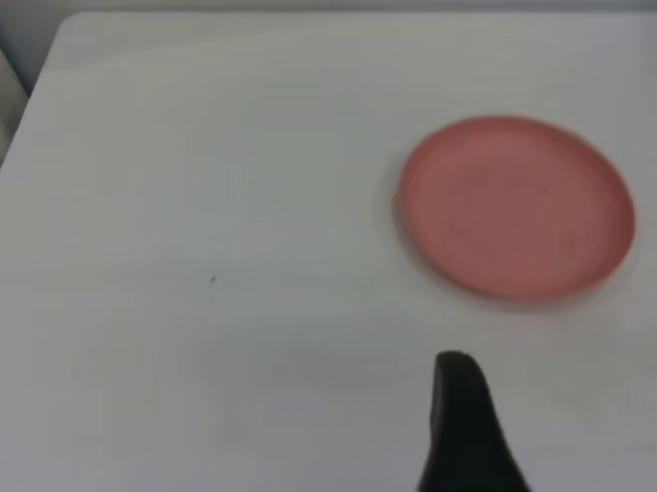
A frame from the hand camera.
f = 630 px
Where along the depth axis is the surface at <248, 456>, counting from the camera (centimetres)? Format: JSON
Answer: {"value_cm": 43.2}
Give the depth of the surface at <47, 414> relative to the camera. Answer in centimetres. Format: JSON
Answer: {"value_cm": 44.7}
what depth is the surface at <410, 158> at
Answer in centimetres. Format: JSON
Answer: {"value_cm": 56.3}
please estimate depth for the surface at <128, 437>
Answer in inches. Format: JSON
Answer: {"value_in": 17.3}
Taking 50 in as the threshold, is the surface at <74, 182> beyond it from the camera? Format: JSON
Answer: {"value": false}
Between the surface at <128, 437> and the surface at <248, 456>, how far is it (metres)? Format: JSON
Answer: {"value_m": 0.085}
